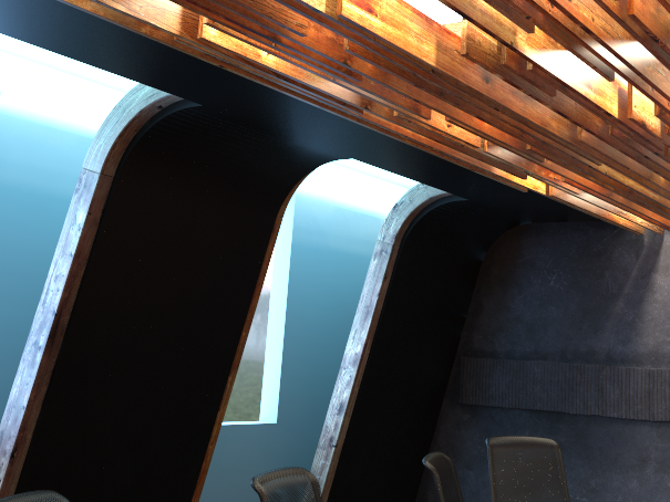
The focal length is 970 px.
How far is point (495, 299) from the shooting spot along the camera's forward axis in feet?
31.8

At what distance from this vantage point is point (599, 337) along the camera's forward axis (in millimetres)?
9034

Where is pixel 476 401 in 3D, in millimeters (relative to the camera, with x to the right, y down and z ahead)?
(1382, 1451, 9661)

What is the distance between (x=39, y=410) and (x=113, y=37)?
2579 mm

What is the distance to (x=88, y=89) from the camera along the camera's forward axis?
23.7 feet

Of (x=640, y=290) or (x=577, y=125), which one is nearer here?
(x=577, y=125)

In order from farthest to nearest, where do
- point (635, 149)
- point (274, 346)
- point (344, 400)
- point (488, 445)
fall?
1. point (274, 346)
2. point (344, 400)
3. point (488, 445)
4. point (635, 149)

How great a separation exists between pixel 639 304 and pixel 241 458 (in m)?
3.78

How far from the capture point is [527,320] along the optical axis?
9468 millimetres

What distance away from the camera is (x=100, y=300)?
6067mm

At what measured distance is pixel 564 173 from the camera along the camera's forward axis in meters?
6.30

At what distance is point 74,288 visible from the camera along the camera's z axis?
5.92 metres

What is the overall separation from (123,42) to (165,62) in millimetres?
318

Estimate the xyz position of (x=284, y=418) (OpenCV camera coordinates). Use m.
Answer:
(-0.46, 1.51, 9.18)

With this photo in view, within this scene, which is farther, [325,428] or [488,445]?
[325,428]

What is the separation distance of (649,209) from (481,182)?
1298 millimetres

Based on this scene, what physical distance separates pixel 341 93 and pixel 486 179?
9.09 ft

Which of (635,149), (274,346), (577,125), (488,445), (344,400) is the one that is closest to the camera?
(577,125)

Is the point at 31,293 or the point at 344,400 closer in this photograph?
the point at 31,293

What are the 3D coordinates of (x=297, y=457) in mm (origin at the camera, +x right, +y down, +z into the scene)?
(-339, 1882, 9337)

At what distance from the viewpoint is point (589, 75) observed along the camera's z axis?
442 centimetres

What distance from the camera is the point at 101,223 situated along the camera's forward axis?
5.92 m

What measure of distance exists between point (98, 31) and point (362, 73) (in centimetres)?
121
